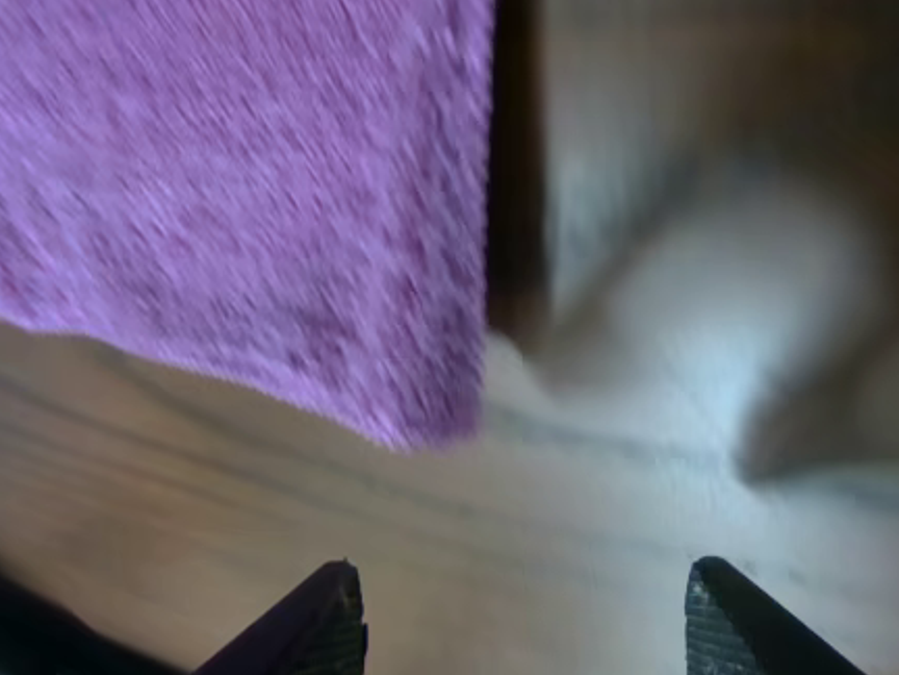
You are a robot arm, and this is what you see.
### How much more must the gripper move forward for its fingers to be level with the cloth at column 173, row 167, in cm? Roughly is fine. Reply in plain English.
I'd say 5 centimetres.

### Compute the x-y correction (gripper frame, no approach) needed to point the gripper at the cloth at column 173, row 167. I need it in cm. Roughly is fine. Reply in plain English.
Move 6 centimetres to the left and 5 centimetres up.

